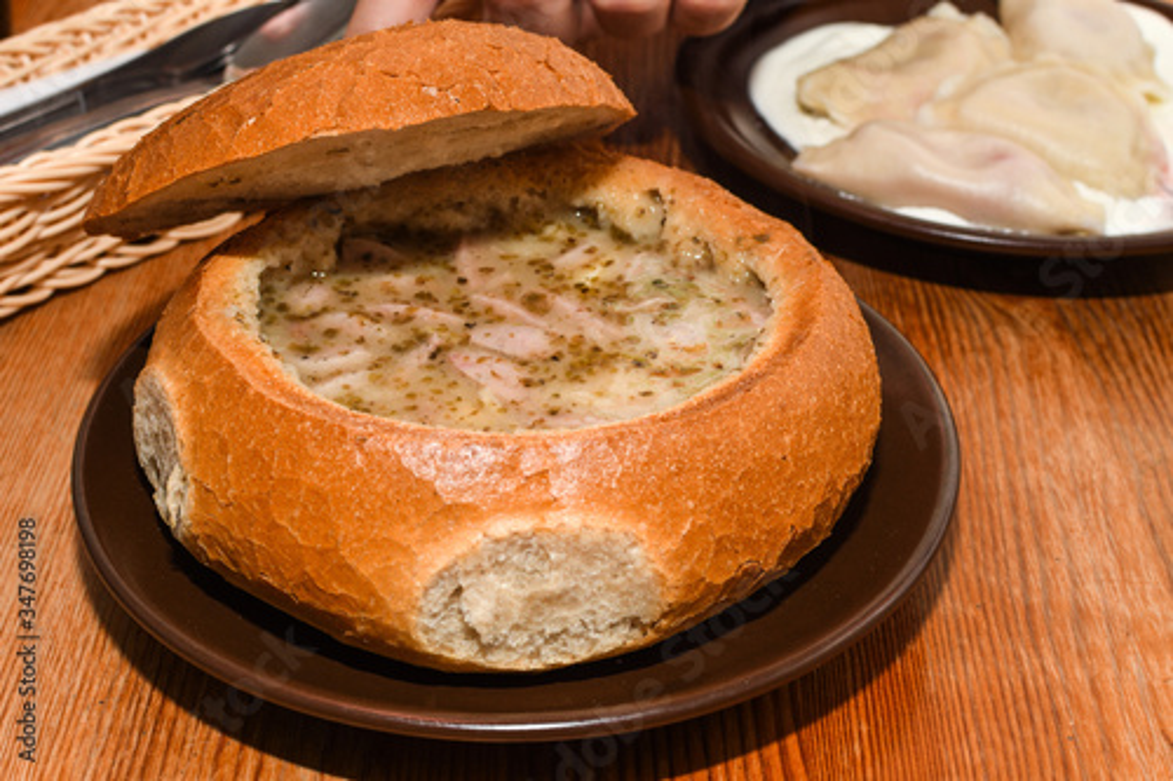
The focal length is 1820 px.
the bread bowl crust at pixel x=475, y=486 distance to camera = 40.8 centimetres.
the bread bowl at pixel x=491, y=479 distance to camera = 40.8 centimetres.
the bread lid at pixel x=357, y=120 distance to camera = 44.0 centimetres.
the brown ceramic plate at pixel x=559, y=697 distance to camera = 40.7 centimetres.
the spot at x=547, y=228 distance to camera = 54.7 centimetres.
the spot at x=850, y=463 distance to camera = 45.8 centimetres.
